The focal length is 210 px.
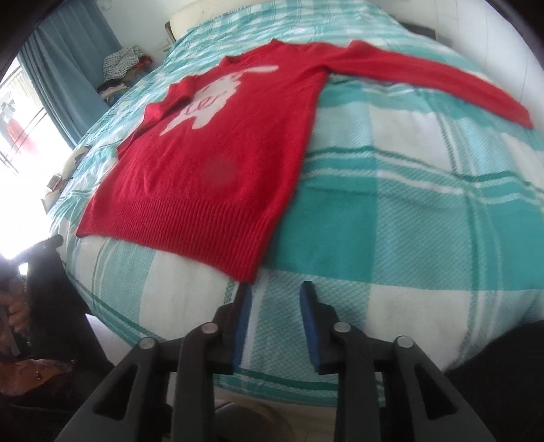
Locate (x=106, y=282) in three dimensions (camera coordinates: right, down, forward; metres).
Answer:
(-0.168, 0.059, 0.157)

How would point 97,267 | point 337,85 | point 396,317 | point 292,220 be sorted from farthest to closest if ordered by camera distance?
point 337,85 → point 97,267 → point 292,220 → point 396,317

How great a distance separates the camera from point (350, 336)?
0.07 m

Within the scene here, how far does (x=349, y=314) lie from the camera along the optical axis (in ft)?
0.32

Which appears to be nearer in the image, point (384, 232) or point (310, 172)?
point (384, 232)

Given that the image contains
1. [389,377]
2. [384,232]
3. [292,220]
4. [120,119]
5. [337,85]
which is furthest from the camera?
[120,119]

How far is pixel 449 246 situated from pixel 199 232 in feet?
0.56

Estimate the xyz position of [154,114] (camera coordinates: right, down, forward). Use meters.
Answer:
(-0.236, -0.219, 0.340)

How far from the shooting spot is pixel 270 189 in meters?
0.15

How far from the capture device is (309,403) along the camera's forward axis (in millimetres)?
80

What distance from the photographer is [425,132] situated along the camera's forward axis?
0.14m

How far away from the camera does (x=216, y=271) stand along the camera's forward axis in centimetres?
13.3

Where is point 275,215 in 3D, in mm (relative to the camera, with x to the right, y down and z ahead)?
(2, -4, 134)

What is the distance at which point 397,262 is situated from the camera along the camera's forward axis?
0.10 m

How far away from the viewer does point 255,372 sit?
0.10m

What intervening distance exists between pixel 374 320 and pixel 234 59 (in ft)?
1.79

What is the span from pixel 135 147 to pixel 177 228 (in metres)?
0.25

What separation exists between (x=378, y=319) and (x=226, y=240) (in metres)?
0.10

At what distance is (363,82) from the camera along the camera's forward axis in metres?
0.22

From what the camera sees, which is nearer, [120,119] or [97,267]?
[97,267]

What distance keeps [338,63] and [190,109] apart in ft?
0.77

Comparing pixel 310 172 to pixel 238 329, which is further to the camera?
pixel 310 172

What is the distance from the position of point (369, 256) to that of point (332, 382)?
0.240ft
